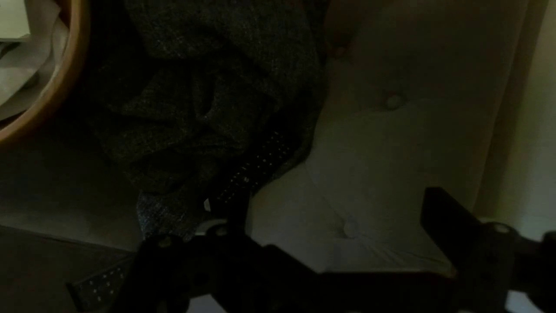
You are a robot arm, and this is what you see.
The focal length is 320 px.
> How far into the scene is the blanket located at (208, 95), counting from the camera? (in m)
0.355
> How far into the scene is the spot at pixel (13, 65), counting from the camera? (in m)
0.303
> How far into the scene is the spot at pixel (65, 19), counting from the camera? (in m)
0.321
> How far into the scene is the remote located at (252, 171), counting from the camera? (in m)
0.434
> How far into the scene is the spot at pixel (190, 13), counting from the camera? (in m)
0.310
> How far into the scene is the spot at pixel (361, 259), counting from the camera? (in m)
0.359
